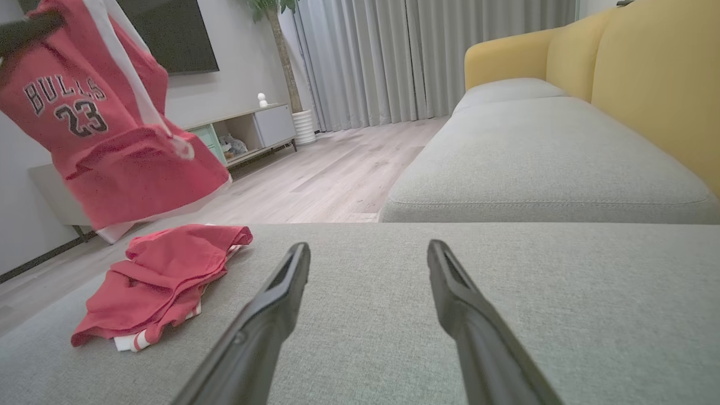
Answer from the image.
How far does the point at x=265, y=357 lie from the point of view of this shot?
approximately 6.5 cm
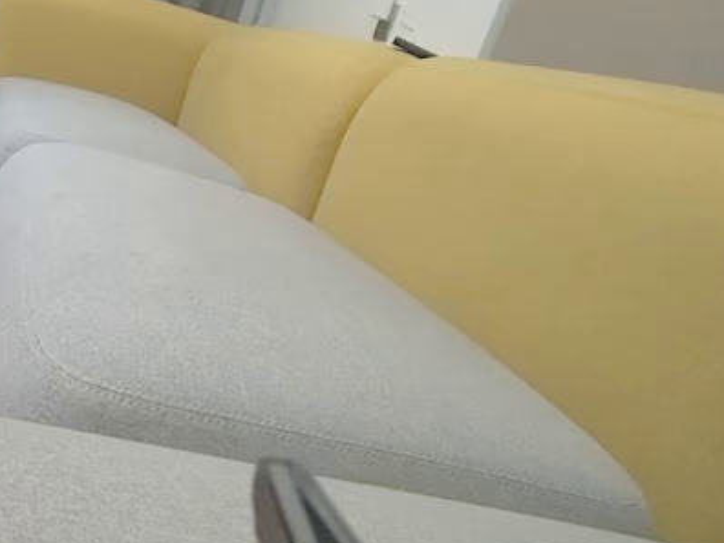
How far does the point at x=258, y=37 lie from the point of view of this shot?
approximately 245.8 cm
